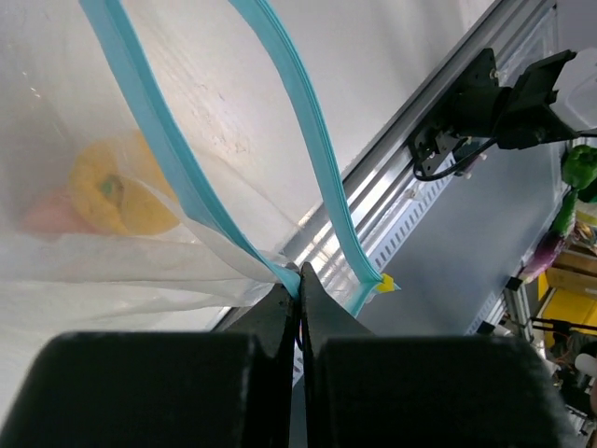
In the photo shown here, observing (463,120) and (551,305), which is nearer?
(463,120)

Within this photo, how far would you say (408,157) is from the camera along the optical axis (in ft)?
1.508

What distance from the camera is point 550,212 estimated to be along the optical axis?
2.754ft

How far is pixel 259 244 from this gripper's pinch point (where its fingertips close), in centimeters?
20.8

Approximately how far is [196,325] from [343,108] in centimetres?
25.7

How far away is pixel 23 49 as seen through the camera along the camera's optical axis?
0.212 meters

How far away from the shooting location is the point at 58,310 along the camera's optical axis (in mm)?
267

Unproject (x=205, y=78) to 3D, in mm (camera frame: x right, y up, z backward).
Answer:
(-75, 115, -282)

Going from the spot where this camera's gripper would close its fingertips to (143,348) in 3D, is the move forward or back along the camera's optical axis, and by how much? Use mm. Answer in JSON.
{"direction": "back", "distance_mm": 116}

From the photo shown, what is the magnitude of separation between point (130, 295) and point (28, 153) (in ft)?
0.417

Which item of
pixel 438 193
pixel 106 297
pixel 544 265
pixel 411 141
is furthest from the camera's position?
pixel 544 265

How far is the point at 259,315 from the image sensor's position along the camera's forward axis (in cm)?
9.3

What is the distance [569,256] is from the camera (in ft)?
12.711

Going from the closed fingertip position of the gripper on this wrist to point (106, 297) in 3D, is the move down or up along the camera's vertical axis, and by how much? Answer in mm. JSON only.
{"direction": "down", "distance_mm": 38}

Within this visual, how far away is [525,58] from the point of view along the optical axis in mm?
576

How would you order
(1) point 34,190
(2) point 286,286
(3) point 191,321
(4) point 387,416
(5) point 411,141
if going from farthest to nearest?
(5) point 411,141
(3) point 191,321
(1) point 34,190
(2) point 286,286
(4) point 387,416

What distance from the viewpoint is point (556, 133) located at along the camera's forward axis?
401mm

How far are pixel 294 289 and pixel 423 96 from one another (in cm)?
41.1

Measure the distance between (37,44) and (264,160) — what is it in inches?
6.96

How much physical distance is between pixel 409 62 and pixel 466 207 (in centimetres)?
27.0

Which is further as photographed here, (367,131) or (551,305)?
(551,305)

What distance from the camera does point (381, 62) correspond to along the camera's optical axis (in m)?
0.390

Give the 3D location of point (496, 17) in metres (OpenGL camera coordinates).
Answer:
(0.273, 0.294, -0.505)

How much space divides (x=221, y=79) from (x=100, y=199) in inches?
5.13

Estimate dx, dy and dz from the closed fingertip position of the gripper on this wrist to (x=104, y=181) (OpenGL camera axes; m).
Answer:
(-0.142, 0.051, -0.113)

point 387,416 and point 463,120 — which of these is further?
point 463,120

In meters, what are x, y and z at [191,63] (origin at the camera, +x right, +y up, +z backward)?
(-0.083, 0.123, -0.272)
